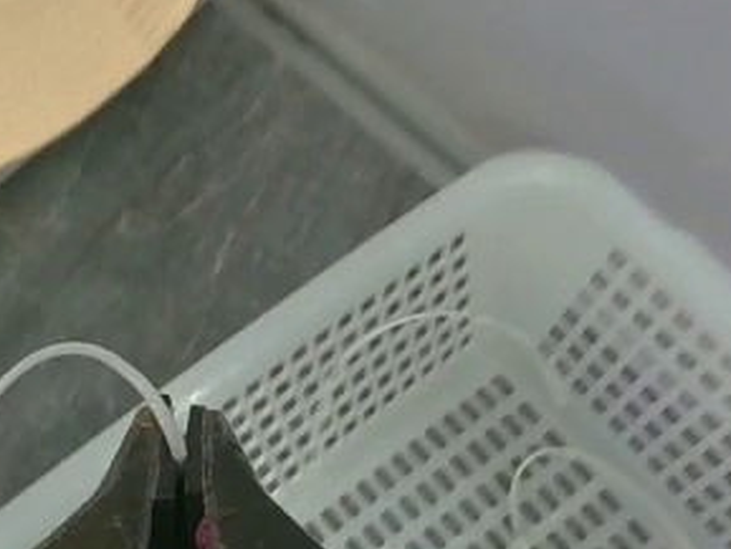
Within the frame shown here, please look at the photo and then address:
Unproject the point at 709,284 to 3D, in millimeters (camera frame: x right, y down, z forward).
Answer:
(114, 4, 357)

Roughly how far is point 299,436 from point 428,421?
2.58 inches

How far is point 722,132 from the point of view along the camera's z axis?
400 millimetres

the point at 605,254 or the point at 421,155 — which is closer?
the point at 605,254

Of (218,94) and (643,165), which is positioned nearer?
(643,165)

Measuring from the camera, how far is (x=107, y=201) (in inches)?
18.86

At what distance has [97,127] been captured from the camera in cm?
49.6

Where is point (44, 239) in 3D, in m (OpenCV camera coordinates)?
(-0.157, -0.018, 0.469)

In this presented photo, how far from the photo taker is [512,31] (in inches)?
17.62

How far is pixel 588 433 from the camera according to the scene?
0.430 meters

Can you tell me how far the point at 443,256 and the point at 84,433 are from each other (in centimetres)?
18.1

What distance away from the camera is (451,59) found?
0.496 metres

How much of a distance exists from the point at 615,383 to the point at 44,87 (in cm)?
25.0

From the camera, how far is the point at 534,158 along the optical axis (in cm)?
37.2

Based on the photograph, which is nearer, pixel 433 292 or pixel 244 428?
pixel 244 428

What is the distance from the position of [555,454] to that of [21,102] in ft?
0.853

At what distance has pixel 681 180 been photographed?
0.434 meters

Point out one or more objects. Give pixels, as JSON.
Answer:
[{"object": "thin white cable", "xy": [87, 350]}]
